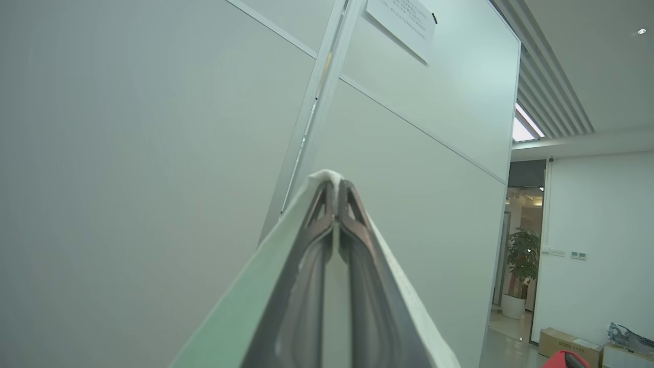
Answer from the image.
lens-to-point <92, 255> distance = 39.8 cm.
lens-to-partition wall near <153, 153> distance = 44.9 cm.
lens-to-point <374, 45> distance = 71.2 cm.
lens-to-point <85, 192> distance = 39.7 cm.
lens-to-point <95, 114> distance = 40.1 cm.
